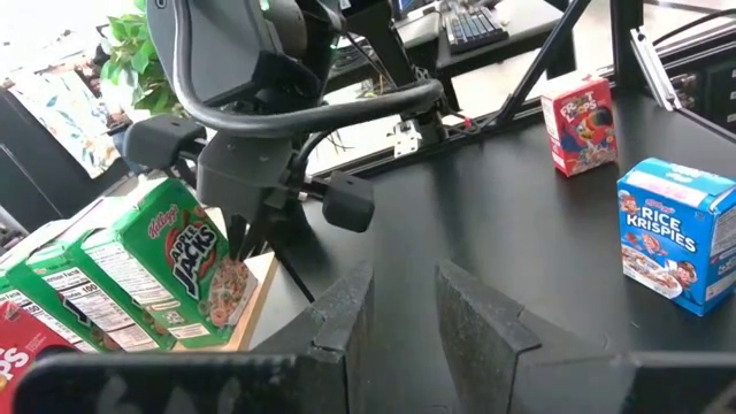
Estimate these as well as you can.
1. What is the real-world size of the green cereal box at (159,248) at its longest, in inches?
4.9in
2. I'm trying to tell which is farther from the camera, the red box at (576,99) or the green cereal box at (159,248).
The red box
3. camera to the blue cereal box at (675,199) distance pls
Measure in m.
0.276m
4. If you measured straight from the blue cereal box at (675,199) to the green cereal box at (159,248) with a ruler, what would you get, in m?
0.384m
